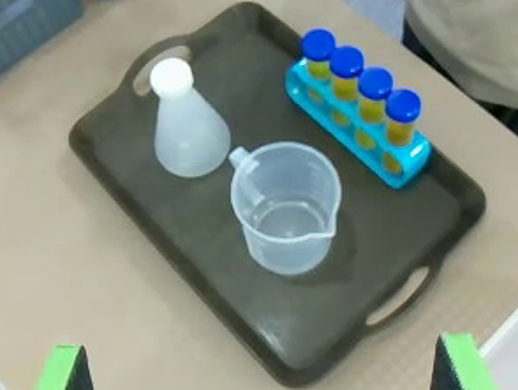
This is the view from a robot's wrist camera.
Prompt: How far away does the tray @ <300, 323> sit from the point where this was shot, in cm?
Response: about 61.6 cm

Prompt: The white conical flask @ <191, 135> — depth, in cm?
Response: about 64.3 cm

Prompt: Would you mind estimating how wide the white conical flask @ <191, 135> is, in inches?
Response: about 2.6 in

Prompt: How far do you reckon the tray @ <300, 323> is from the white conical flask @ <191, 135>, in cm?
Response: about 21.7 cm

